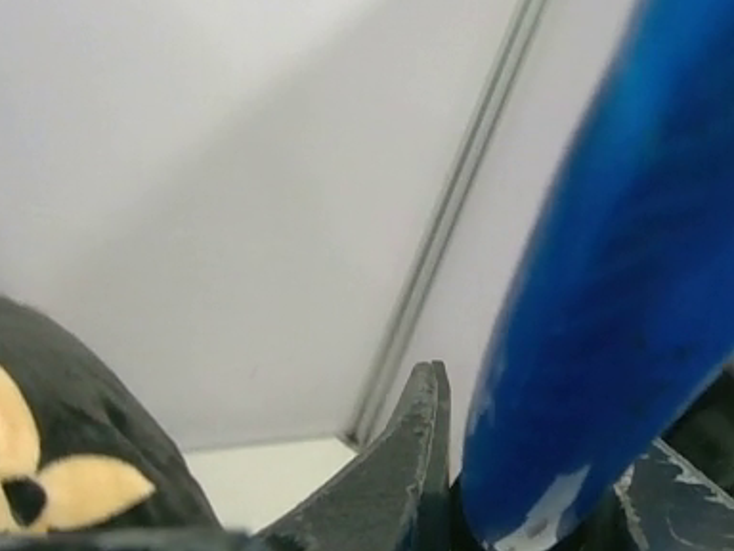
* **pixel (16,316) z distance from camera:** 65 cm
* **pixel (427,199) z distance from camera:** 111 cm
* **pixel (402,439) z distance from camera:** 11 cm
* **pixel (434,224) z distance from camera:** 113 cm
* **pixel (83,477) z distance from camera:** 56 cm
